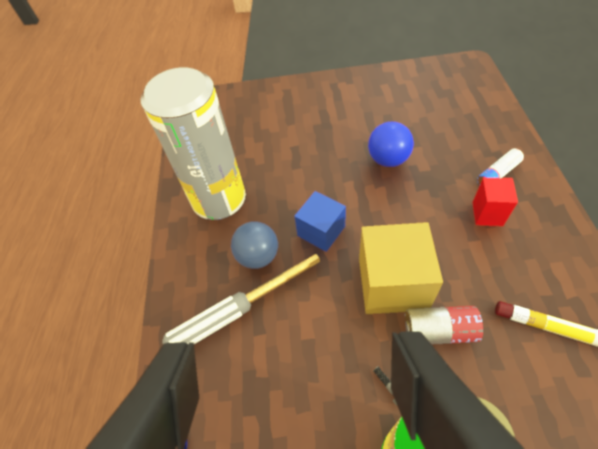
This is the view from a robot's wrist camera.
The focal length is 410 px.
Query: Straight-line distance, the screwdriver at column 231, row 308 to the can at column 195, row 140? Report lengths in meters.
Result: 0.13 m.
Query: Estimate the distance between the camera and the can at column 195, row 140. Report lengths in meters.
Result: 0.31 m.
Query: Next, the distance between the battery at column 447, row 324 and the bolt at column 383, row 380. Report lengths in meters.
Result: 0.06 m.
Query: How far from the camera would you say the cube at column 398, row 267 is? Report lengths in meters.
Result: 0.30 m.
Query: Estimate how far from the lens the marker at column 547, row 323 is. Report lengths in meters.
Result: 0.31 m.
Query: Give me the range from the camera to the bolt at column 383, row 380. Report lengths in meters.
Result: 0.30 m.
